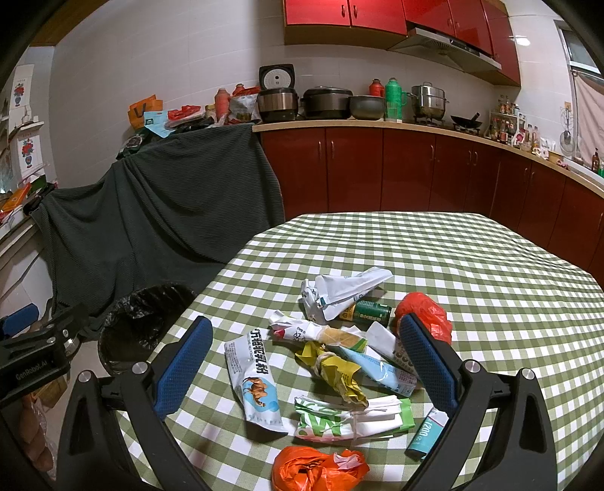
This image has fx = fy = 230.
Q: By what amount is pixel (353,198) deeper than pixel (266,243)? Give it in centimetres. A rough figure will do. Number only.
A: 96
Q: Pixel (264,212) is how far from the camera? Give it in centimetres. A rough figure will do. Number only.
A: 133
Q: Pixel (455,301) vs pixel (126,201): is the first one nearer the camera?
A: Yes
